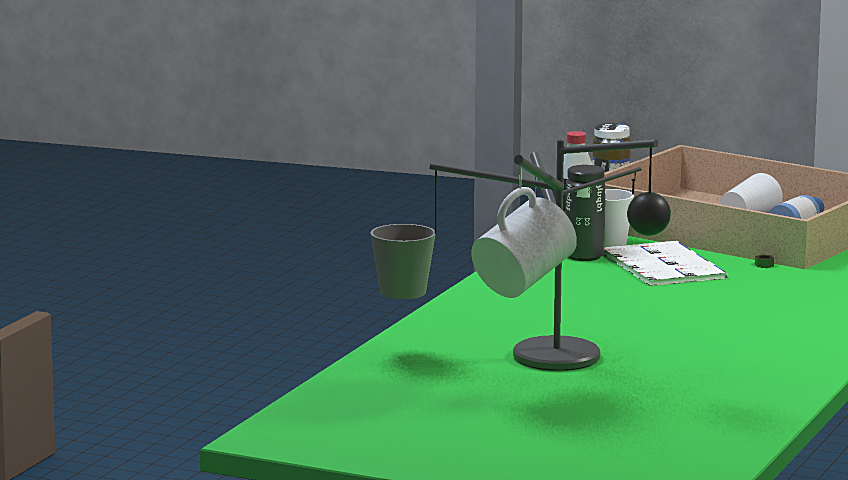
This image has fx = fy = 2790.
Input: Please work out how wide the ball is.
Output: 6 centimetres.
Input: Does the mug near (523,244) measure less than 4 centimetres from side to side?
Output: No.
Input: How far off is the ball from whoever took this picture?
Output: 358 centimetres.
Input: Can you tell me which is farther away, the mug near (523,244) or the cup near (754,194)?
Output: The cup.
